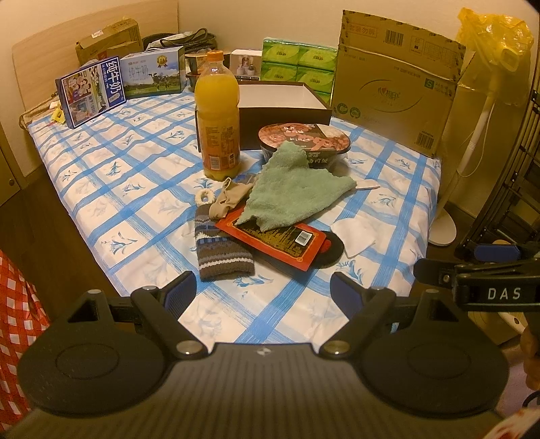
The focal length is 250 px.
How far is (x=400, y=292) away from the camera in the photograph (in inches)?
14.24

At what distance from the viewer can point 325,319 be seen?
0.331 metres

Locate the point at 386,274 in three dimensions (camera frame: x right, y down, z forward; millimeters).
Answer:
(208, 101, 384)

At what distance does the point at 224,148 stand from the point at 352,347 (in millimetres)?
480

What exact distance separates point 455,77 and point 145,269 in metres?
0.892

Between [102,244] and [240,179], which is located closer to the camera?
[102,244]

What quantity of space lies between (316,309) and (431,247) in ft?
3.400

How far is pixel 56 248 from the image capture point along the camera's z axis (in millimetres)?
932

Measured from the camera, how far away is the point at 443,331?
0.054 meters

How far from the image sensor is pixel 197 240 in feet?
1.315

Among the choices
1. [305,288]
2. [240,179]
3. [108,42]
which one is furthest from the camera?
[108,42]

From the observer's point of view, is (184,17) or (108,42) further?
(184,17)

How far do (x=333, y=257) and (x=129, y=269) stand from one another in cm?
33.7

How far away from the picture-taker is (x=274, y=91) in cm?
75.9

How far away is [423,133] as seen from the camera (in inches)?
25.91

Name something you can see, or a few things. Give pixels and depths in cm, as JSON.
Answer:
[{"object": "striped sock", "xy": [219, 252], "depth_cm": 38.2}, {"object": "checked sheet", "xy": [135, 162], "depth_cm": 57.8}, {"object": "green towel", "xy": [297, 189], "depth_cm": 47.9}, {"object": "brown box", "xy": [395, 88], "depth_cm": 63.1}, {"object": "glossy red packet", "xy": [277, 238], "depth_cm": 39.8}, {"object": "orange bottle", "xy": [218, 118], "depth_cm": 44.8}]

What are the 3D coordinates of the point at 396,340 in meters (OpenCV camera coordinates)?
(0.036, 0.034, 0.056)

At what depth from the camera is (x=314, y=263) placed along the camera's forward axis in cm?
40.0
